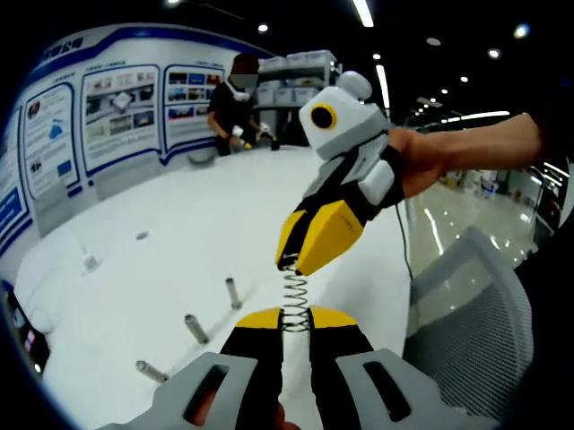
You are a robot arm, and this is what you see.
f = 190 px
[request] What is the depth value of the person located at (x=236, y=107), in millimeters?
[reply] 1217 mm
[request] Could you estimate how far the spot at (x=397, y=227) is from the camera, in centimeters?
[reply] 47.2 cm
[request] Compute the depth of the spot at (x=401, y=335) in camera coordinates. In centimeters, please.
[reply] 20.3 cm
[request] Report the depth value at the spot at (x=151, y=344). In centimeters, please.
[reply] 16.9 cm
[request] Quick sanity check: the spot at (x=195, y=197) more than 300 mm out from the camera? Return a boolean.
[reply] True
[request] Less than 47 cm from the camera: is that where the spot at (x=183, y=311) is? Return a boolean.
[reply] True
